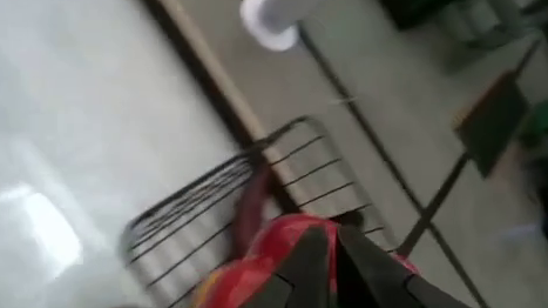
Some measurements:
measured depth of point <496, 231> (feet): 7.4
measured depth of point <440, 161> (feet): 7.1
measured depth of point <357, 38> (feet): 7.0
